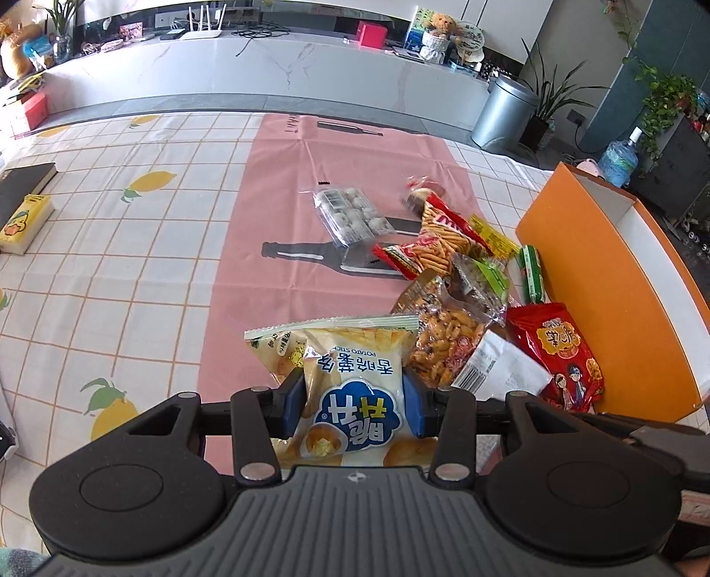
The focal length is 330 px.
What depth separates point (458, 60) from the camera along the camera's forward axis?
4.550ft

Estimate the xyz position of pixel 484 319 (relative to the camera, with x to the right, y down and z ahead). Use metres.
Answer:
(0.099, 0.018, 0.241)

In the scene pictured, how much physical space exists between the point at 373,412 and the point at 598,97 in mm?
2645

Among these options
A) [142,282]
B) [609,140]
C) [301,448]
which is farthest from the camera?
[609,140]

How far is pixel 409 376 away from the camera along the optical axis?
5.11 inches

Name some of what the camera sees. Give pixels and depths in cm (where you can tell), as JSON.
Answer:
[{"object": "metal bin", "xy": [501, 111], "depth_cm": 133.1}, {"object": "yellow tissue pack", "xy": [24, 218]}, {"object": "dark book", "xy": [22, 187]}, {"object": "pale yellow potato-stick bag", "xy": [350, 377], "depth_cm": 13.4}, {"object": "red stick-snack bag", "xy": [439, 235], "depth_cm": 27.3}]

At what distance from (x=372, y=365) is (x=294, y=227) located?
0.653 ft

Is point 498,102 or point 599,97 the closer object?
point 498,102

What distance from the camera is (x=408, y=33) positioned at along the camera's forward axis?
1.325 meters

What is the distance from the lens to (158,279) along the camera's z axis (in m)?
0.237

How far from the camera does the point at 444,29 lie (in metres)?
1.233

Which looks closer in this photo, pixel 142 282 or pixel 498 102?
pixel 142 282

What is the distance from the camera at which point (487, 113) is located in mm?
1400

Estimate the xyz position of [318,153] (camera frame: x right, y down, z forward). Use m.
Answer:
(-0.047, -0.178, 0.383)

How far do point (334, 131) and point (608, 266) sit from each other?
0.385 m

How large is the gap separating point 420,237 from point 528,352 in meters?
0.138

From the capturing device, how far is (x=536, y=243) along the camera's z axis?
34.6 cm

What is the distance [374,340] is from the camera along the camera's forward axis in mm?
149
